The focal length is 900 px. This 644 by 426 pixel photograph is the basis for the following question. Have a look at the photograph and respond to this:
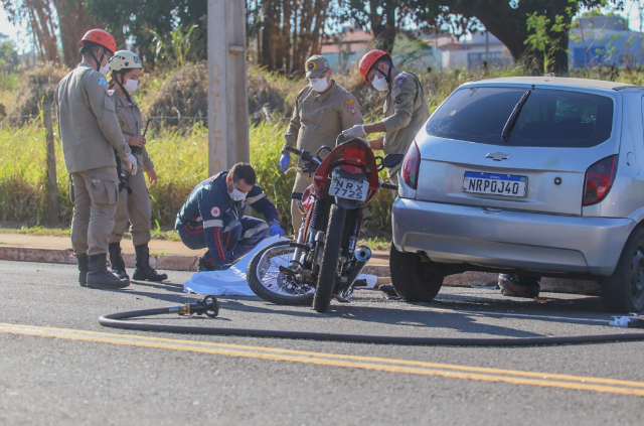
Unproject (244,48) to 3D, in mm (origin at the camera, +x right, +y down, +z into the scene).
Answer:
(-887, -1865, 10273)

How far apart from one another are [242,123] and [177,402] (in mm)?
6960

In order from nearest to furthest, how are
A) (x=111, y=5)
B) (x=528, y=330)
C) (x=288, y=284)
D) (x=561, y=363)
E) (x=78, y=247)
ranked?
1. (x=561, y=363)
2. (x=528, y=330)
3. (x=288, y=284)
4. (x=78, y=247)
5. (x=111, y=5)

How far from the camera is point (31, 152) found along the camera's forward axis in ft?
45.9

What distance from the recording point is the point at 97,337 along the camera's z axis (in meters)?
4.90

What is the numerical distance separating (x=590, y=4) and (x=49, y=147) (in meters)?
13.4

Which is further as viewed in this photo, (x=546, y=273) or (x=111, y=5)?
(x=111, y=5)

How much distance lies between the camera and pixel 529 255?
578 cm

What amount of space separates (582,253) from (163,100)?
43.0 feet

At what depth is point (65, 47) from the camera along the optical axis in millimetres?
27672

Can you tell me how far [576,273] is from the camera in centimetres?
595

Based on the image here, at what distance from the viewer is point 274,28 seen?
2289 centimetres

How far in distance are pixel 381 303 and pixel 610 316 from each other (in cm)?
160

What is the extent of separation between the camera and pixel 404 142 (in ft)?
27.4

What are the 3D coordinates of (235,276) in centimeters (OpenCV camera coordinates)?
(-69, 51, 724)

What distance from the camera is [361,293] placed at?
7.40 metres

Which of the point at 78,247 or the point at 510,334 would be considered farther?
the point at 78,247

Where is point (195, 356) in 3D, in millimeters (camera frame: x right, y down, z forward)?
(-626, 709, 4480)

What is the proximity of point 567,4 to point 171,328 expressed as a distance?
16462 millimetres

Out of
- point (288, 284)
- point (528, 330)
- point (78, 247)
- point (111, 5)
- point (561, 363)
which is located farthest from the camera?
point (111, 5)

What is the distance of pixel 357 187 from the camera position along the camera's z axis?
5789 millimetres

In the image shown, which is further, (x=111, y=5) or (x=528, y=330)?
(x=111, y=5)

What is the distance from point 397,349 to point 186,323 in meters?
1.39
